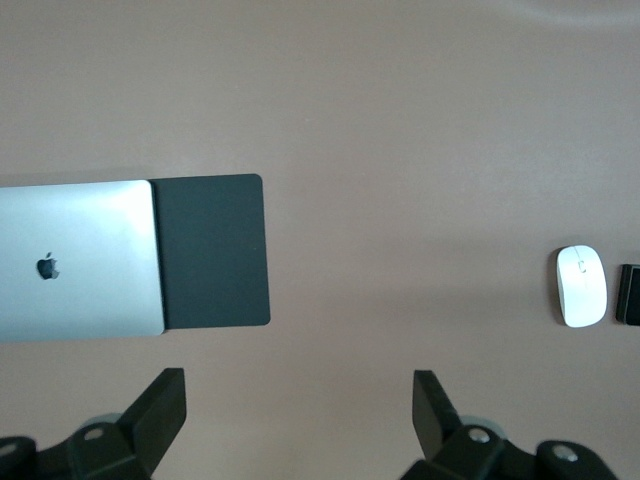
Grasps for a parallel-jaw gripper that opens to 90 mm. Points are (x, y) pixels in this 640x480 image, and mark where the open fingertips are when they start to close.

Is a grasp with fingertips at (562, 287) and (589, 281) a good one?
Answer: No

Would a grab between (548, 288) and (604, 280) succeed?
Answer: Yes

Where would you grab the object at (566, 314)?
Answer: [[544, 286], [607, 277]]

